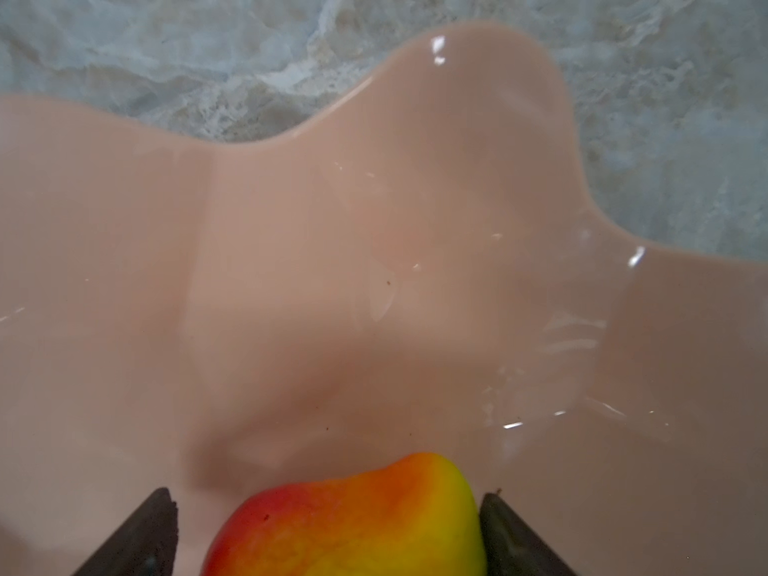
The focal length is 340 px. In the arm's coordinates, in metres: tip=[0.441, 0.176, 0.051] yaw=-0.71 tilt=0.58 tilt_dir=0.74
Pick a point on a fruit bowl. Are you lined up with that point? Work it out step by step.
Fruit bowl: pixel (216, 298)
Where the gripper would land: (339, 504)
Error right in the image: about -0.038 m
Error up in the image: about 0.055 m
Image right, in the arm's axes = (cos(yaw), sin(yaw)) = (cos(-0.71), sin(-0.71)) = (0.758, -0.652)
Image up, in the arm's axes = (-sin(yaw), cos(yaw)) = (0.652, 0.758)
Move = error right * image right + error up * image up = -0.038 * (0.758, -0.652) + 0.055 * (0.652, 0.758) = (0.007, 0.066) m
New position = tip + move = (0.441, 0.176) + (0.007, 0.066) = (0.448, 0.242) m
Distance to move = sqrt(0.007^2 + 0.066^2) = 0.066 m
Lined up (within 0.02 m)? 0.066 >= 0.02, so no
